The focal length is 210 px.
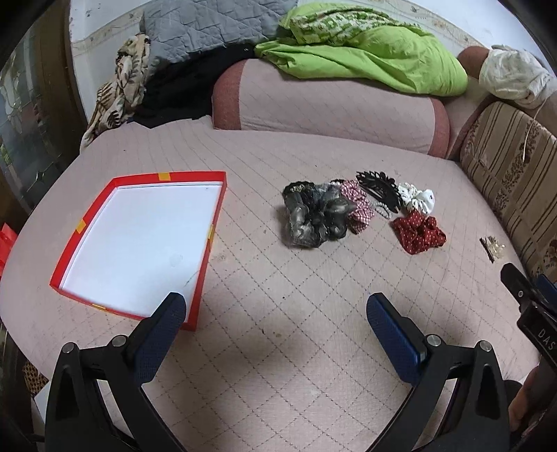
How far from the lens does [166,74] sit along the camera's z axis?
0.515 meters

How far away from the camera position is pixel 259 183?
0.389 metres

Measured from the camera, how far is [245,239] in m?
0.305

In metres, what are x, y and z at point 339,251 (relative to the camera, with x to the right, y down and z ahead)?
(0.090, 0.026, 0.300)

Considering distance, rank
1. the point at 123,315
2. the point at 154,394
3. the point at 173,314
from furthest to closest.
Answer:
the point at 123,315 → the point at 154,394 → the point at 173,314

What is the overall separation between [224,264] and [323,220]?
14.6cm

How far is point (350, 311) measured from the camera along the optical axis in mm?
238

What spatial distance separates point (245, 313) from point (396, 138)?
650 mm

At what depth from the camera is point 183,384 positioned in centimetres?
16.9

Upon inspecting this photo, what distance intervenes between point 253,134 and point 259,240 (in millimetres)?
367

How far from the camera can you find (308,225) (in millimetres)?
284

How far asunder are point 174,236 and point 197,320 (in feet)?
0.443

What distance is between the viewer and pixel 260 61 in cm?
51.1

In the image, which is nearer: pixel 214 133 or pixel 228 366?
pixel 228 366

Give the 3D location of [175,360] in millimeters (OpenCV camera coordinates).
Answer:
(-111, 139, 185)

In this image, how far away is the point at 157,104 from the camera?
0.555 metres

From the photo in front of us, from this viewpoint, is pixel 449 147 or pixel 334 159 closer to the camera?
pixel 334 159

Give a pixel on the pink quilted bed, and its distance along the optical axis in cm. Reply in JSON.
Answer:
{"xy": [279, 348], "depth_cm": 20.7}
